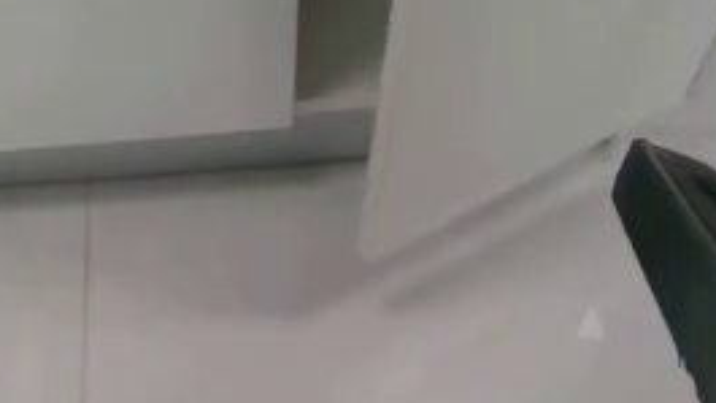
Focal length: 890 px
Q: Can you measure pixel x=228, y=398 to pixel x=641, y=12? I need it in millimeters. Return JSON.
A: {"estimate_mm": 492}
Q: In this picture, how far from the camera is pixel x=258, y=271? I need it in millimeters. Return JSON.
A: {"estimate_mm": 884}
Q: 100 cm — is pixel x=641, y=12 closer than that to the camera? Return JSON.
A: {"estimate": true}
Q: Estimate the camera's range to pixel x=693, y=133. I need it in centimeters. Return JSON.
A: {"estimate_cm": 106.9}
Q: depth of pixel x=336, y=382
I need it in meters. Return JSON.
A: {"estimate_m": 0.818}
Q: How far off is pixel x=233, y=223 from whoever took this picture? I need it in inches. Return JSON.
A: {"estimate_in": 36.1}
